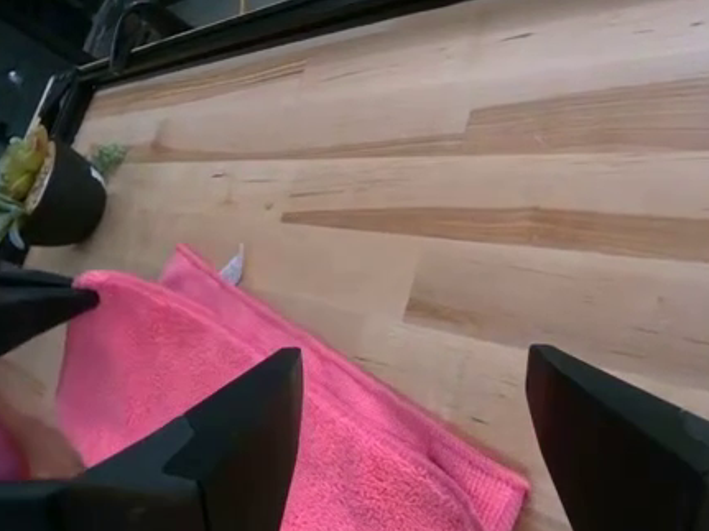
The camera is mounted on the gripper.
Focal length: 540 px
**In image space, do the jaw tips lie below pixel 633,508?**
no

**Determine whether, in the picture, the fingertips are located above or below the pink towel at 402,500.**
above

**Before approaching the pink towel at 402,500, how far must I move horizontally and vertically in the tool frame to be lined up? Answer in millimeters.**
3mm right, 113mm down

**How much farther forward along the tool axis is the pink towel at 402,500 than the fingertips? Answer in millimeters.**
84mm

